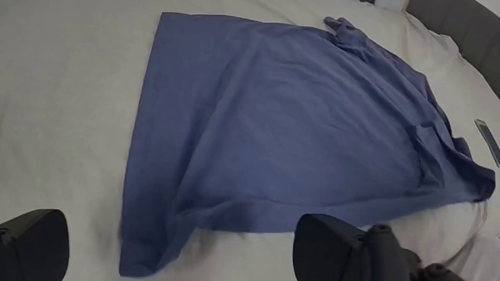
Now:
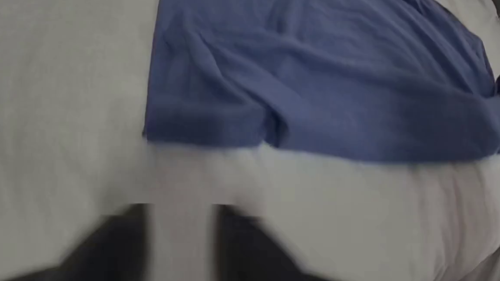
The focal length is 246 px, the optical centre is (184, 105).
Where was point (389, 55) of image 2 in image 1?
[320, 94]
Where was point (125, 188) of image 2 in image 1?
[119, 164]
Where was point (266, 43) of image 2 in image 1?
[219, 86]
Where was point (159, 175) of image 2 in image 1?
[140, 157]
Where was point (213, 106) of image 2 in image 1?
[178, 121]
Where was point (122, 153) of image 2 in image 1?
[118, 145]
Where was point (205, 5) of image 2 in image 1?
[181, 60]
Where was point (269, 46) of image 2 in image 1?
[221, 88]
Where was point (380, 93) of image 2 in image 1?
[304, 119]
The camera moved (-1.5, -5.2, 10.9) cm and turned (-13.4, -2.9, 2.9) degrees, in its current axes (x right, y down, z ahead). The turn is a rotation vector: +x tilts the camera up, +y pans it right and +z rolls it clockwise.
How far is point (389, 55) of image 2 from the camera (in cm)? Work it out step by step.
Match in image 1: (320, 94)
Lens distortion: too large to triangulate
Estimated depth ≈ 23.6 cm
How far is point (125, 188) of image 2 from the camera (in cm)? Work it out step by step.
Match in image 1: (119, 164)
Lens distortion: small
Without the rotation = (119, 164) rotated by (13.4, 2.9, -2.9) degrees = (135, 108)
Shift in y = 108 - 188 = -80 px
Pixels from centre = 108 - 105 = 3 px
Depth = (focal length * move down - pixels from centre * move ahead) / shift = (246 * (-5.2) - 3 * 10.9) / (-80) = (-1279.2 - 32.7) / (-80) = -1311.9 / (-80) = 16.4 cm
